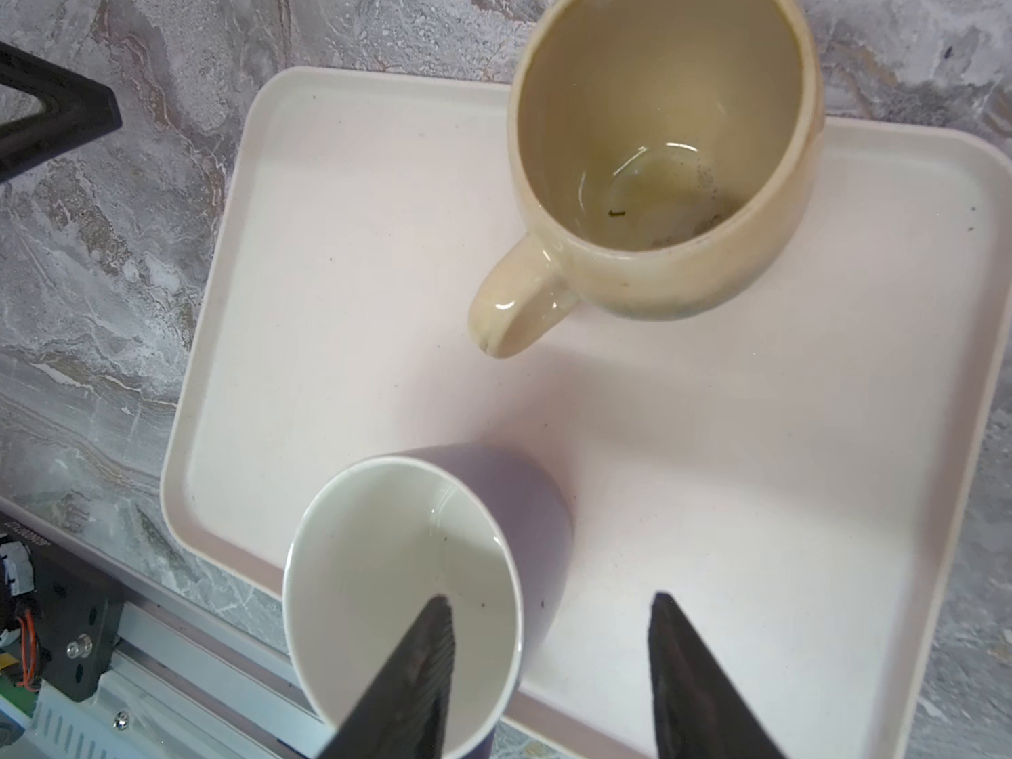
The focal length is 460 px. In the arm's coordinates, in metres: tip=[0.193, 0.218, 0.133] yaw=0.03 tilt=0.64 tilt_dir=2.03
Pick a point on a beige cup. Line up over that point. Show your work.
Beige cup: pixel (667, 90)
Spot straight below the gripper: (619, 508)
Gap right in the image ≈ 0.028 m
Gap up in the image ≈ 0.153 m
Image right, in the arm's axes = (cos(yaw), sin(yaw)) = (cos(0.03), sin(0.03)) = (1.000, 0.030)
Image up, in the arm's axes = (-sin(yaw), cos(yaw)) = (-0.030, 1.000)
Move = gap right × image right + gap up × image up = 0.028 × (1.000, 0.030) + 0.153 × (-0.030, 1.000) = (0.023, 0.154) m
Goal = tip + move = (0.193, 0.218) + (0.023, 0.154) = (0.216, 0.372) m
Length of the move = √(0.023² + 0.154²) = 0.156 m
Lined up to begin with (within 0.02 m)? 0.156 ≥ 0.02, so no
